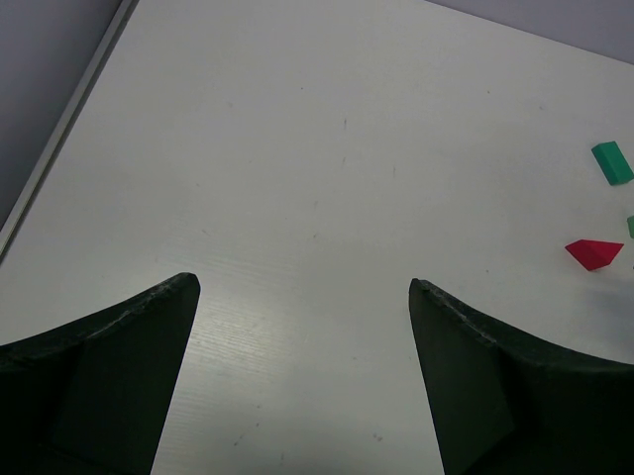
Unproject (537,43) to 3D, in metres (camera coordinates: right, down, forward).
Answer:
(0.344, -0.310, 0.601)

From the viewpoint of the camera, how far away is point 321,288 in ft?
1.349

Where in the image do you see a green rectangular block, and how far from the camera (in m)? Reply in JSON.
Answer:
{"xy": [612, 161], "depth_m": 0.527}

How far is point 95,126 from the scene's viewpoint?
430 millimetres

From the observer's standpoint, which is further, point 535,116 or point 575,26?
point 575,26

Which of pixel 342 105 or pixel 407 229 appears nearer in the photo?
pixel 407 229

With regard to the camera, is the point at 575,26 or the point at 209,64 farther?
the point at 575,26

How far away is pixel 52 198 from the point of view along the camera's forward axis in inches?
15.56

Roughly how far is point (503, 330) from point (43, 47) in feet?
1.768

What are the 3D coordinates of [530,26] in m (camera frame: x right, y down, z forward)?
(0.338, -0.341, 0.609)

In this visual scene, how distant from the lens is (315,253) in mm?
423

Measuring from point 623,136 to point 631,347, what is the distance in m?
0.313

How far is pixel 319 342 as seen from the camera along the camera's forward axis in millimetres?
393

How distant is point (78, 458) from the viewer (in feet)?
0.261

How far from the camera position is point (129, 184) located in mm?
414

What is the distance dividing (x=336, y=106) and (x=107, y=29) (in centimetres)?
31.3

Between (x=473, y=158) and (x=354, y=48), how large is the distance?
22.0cm

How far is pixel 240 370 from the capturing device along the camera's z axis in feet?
1.218
